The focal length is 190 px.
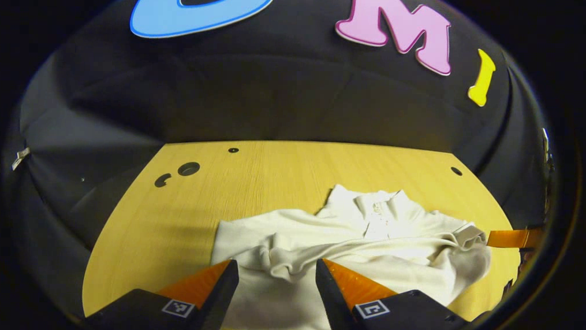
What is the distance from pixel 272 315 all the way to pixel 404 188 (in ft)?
1.299

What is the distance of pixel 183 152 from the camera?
445 mm

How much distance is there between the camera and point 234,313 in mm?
132

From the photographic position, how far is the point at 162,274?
0.555 feet

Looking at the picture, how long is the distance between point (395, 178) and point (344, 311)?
418 millimetres

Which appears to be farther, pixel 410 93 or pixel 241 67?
pixel 410 93

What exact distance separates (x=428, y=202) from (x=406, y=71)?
0.347 metres

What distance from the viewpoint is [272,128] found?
0.468 metres

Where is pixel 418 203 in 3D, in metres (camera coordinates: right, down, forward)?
(0.283, 0.088, 0.334)

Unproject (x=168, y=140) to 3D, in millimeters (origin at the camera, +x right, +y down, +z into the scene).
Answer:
(-363, -93, 451)

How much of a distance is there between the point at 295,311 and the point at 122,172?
0.614m

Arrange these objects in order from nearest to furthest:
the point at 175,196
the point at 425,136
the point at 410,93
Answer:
1. the point at 175,196
2. the point at 410,93
3. the point at 425,136

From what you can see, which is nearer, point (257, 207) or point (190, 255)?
point (190, 255)

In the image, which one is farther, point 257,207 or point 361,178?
point 361,178

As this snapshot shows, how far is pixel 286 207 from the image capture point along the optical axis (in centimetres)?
31.4

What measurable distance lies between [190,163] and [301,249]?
0.344 m

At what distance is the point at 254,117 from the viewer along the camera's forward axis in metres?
0.431

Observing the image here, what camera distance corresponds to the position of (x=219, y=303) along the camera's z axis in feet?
0.227

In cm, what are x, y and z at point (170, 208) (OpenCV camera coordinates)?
(-22.9, 8.9, 28.0)

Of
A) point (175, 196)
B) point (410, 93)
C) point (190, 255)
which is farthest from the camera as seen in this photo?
point (410, 93)

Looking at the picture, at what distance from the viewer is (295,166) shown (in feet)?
1.379

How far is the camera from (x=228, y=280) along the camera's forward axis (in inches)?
3.87

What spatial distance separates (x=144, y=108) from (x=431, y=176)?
2.637 feet
